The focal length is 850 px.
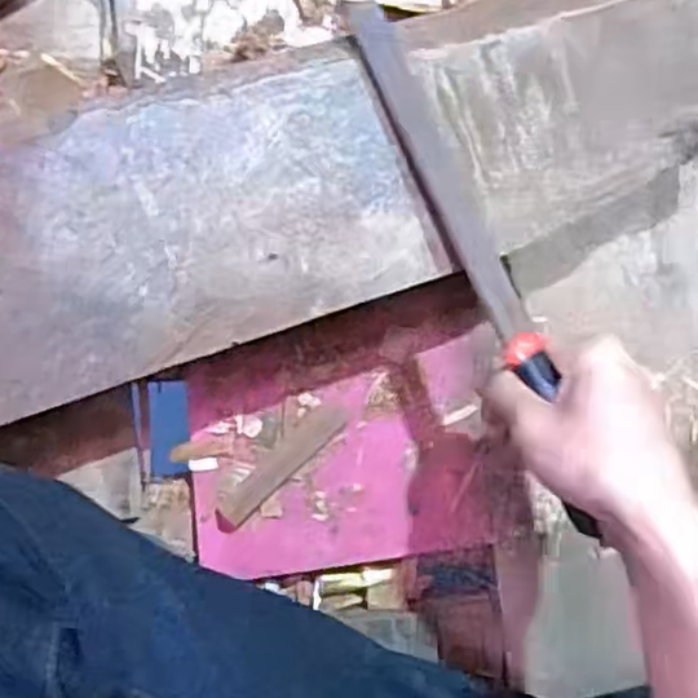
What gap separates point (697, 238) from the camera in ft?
1.954

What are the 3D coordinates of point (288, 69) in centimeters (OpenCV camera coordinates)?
(-3.3, -15.1, 45.0)

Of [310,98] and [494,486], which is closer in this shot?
[310,98]

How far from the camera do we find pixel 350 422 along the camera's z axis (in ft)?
1.777

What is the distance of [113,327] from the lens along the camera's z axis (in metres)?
0.420

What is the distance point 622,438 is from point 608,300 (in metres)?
0.213

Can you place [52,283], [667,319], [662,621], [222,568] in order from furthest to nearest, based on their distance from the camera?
1. [667,319]
2. [222,568]
3. [52,283]
4. [662,621]

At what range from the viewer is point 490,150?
0.468 m

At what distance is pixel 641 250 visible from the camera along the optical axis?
584 millimetres

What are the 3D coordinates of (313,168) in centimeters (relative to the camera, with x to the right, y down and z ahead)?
(-1.9, -9.6, 44.5)

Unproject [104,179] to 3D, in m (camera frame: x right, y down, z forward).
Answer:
(-0.124, -0.086, 0.421)

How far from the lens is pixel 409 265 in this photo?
0.456 m

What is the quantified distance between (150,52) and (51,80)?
2.47 inches

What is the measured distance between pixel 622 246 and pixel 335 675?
33.5cm

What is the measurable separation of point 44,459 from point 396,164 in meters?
0.253

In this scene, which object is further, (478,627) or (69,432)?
(478,627)

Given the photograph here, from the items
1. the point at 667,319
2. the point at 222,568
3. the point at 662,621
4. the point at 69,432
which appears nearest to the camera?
the point at 662,621

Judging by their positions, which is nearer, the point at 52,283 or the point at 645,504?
the point at 645,504

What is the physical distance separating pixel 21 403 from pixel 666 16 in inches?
16.54

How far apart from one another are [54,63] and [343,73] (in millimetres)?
182

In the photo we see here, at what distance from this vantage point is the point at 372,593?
566 millimetres

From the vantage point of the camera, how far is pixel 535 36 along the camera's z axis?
0.476 meters

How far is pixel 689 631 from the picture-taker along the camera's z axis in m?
0.357
